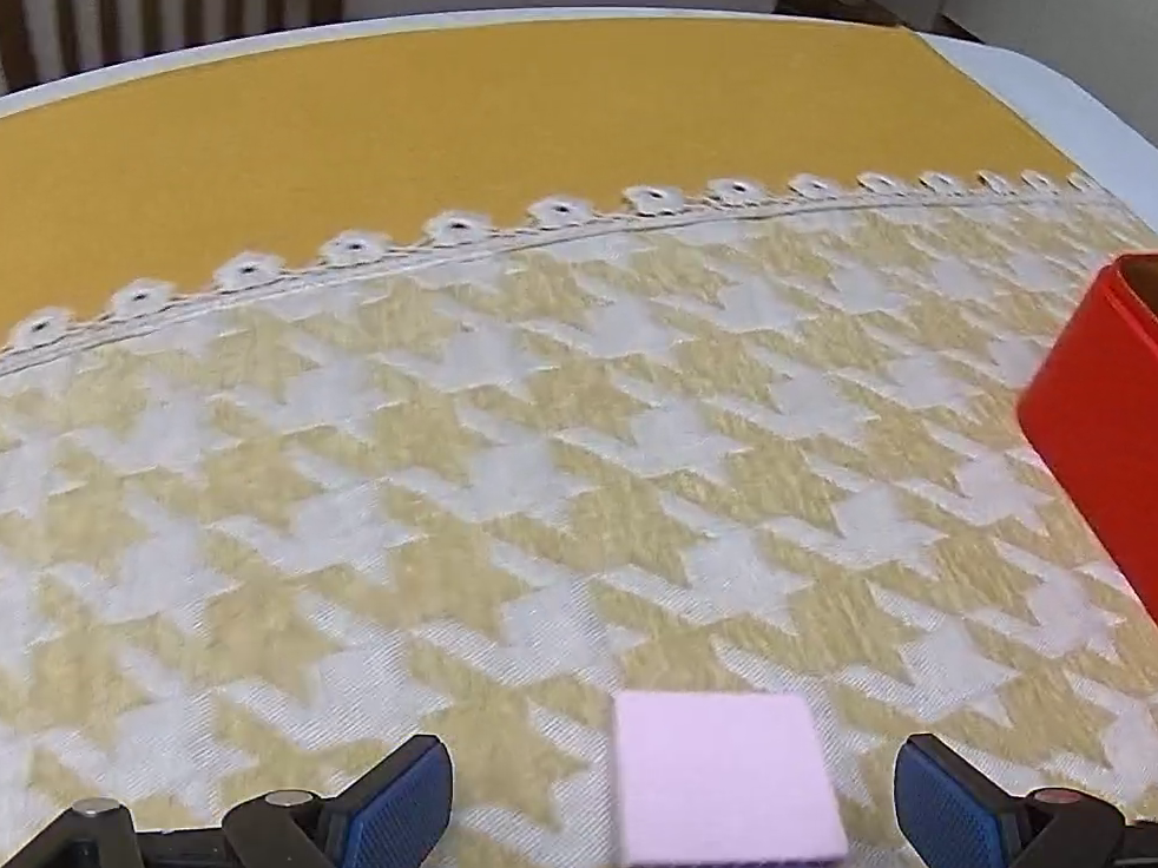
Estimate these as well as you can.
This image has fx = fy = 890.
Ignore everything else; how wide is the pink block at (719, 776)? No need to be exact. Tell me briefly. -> The real-world width of the pink block at (719, 776) is close to 4 cm.
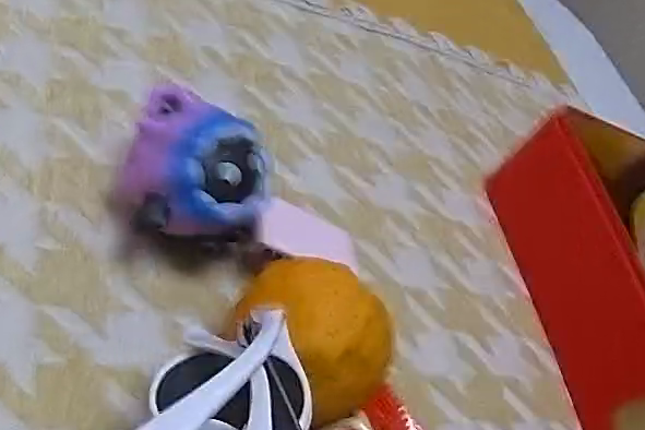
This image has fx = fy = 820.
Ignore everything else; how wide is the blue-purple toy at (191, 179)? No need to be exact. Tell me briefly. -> The real-world width of the blue-purple toy at (191, 179) is close to 5 cm.
